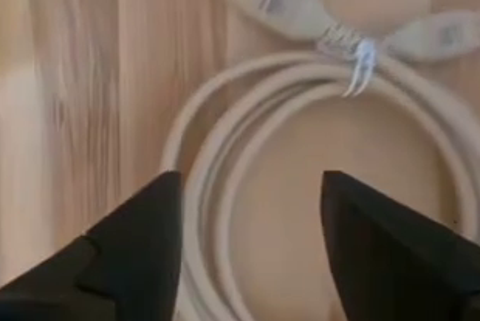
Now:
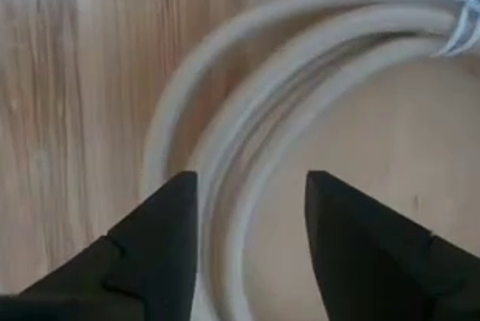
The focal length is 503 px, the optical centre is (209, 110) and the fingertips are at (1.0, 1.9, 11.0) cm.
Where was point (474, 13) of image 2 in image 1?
[364, 66]
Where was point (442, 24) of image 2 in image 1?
[346, 74]
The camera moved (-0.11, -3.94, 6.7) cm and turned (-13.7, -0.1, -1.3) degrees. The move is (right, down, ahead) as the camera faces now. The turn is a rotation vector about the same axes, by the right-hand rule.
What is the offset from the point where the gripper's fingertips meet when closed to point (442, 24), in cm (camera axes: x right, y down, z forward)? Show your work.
Same point in image 1: (346, 74)
Lens distortion: small
Corrected for the turn = (346, 74) rotated by (13.7, 0.1, 1.3) degrees = (356, -48)
Disparity in x = 356 - 442 = -86 px
Pixels from centre = 356 - 209 = 147 px
Depth = (focal length * move right - pixels from centre * move ahead) / disparity = (503 * (-0.11) - 147 * 6.7) / (-86) = (-55.33 - 984.9) / (-86) = -1040.23 / (-86) = 12.1 cm
Right of the camera = (x - centre x) * depth / focal length = (442 - 209) * 12.1 / 503 = 5.6 cm
Down from the camera = (y - centre y) * depth / focal length = (24 - 110) * 12.1 / 503 = -2.1 cm
Offset = (right, down, depth) - fingertips = (5.6, -2.1, 12.1) - (1.0, 1.9, 11.0) = (4.6, -4.0, 1.1) cm
Would closing now pinch that exact spot? no
